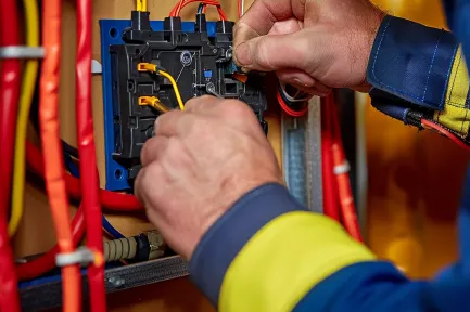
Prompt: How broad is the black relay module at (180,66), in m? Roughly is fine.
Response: 0.14

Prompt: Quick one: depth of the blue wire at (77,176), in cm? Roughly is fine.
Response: 90

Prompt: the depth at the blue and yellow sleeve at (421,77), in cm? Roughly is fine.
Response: 98

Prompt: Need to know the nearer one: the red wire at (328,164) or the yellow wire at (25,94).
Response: yellow wire

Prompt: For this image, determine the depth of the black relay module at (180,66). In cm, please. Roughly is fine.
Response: 95

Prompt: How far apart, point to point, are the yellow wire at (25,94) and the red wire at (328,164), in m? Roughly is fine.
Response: 0.37

